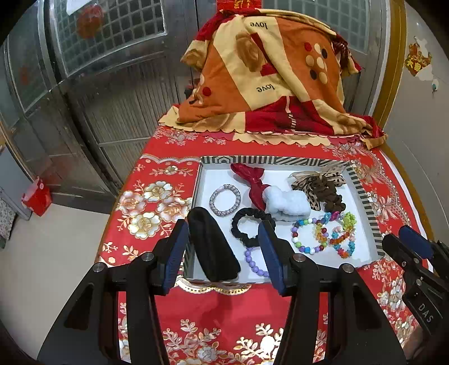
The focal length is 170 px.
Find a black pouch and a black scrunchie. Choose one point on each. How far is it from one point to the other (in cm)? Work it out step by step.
Black pouch: pixel (213, 247), depth ≈ 21.0 cm
Black scrunchie: pixel (248, 225), depth ≈ 27.6 cm
Gap across the image ≈ 5.6 cm
Depth gap = 27.6 − 21.0 = 6.6 cm
Total distance = √(gap across the image² + depth gap²) = √(5.6² + 6.6²) = 8.7 cm
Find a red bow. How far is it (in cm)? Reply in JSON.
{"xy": [252, 180], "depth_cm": 30.7}
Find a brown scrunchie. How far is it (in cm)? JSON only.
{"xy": [323, 188], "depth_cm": 28.4}
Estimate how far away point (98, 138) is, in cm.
85.5
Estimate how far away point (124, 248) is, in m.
0.252
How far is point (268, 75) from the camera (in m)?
0.444
